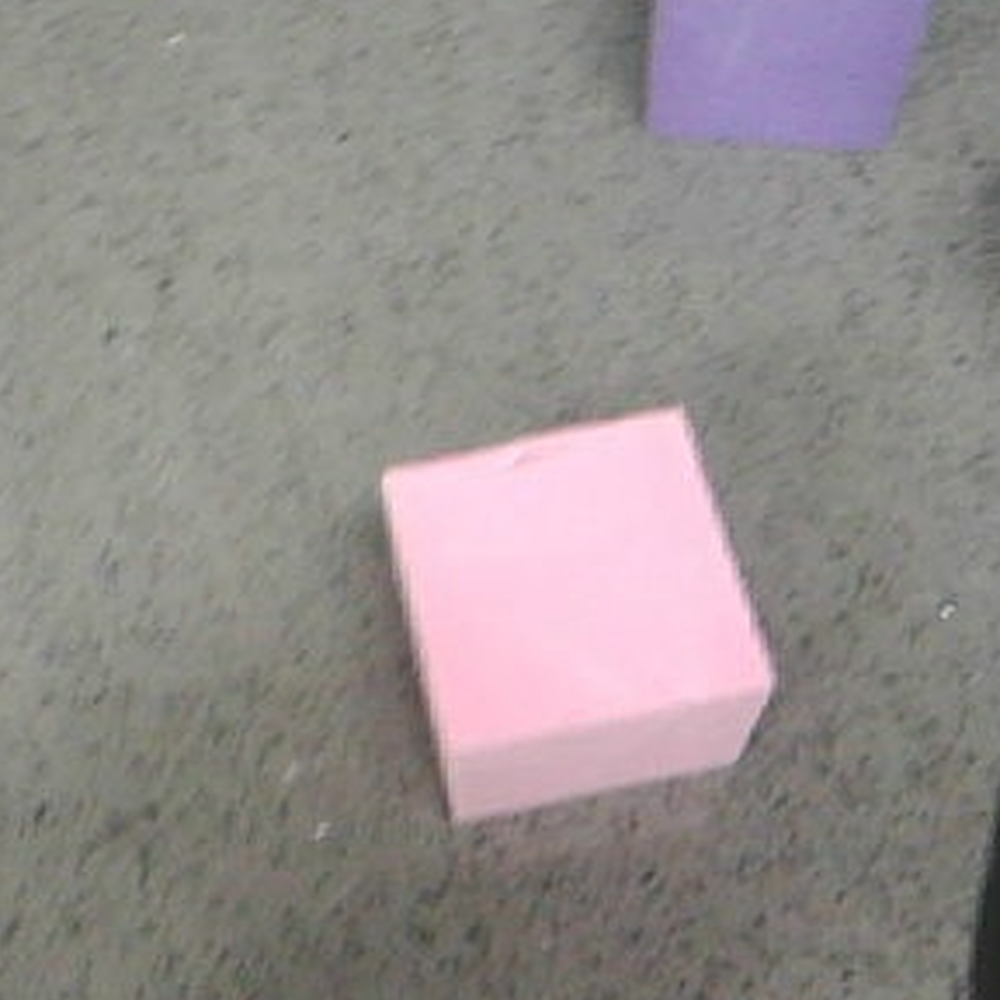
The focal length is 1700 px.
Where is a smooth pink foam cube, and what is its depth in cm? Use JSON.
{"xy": [585, 626], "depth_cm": 31.8}
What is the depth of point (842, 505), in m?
0.389
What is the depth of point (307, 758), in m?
0.372
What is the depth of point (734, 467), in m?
0.395
